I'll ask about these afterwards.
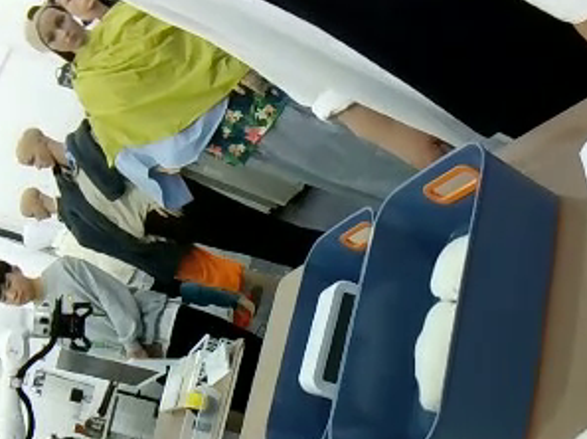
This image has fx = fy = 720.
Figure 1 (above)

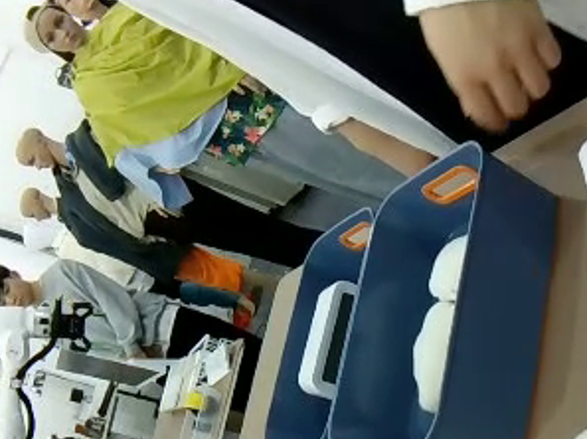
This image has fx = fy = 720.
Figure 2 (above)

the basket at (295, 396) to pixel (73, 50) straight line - 1847 mm
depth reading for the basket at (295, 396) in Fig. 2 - 872 mm
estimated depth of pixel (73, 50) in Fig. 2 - 2349 mm
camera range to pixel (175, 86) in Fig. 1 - 2277 mm
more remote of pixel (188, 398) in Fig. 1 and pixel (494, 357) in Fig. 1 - pixel (188, 398) in Fig. 1
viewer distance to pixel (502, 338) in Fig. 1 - 545 mm
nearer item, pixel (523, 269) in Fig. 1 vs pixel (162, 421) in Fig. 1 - pixel (523, 269) in Fig. 1
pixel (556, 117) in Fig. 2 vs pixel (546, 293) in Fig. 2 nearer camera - pixel (546, 293) in Fig. 2
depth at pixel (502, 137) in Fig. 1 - 840 mm
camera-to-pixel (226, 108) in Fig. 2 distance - 2286 mm
